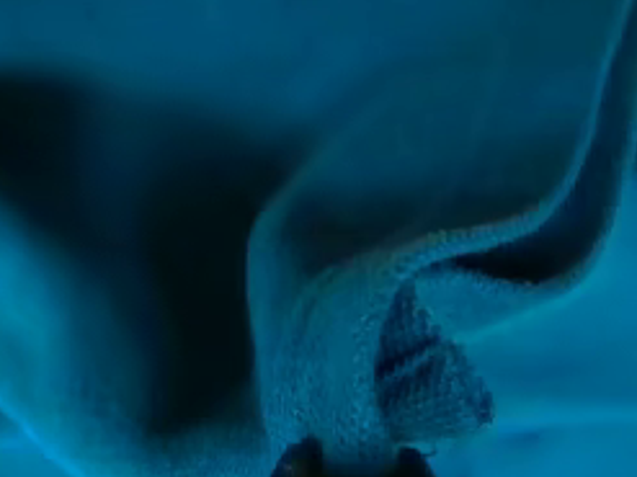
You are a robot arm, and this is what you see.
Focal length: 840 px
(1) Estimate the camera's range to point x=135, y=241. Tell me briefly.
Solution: Looks like 0.239m.
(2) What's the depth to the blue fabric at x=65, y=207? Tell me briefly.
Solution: Depth: 0.240m.
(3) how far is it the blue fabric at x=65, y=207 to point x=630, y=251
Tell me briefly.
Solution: About 0.153m, straight-line.
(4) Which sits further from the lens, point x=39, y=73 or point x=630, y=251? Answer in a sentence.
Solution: It's point x=39, y=73.
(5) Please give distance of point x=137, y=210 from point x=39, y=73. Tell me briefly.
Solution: Looks like 0.048m.
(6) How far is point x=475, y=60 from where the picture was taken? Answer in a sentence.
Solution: I'd estimate 0.206m.
